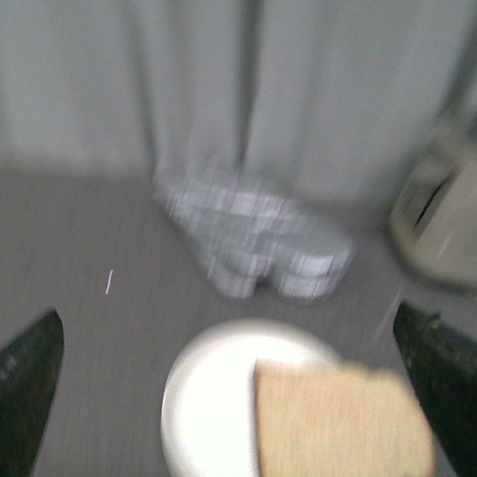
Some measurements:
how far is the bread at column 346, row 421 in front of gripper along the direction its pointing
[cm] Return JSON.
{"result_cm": 13.7}
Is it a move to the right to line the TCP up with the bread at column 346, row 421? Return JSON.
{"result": true}
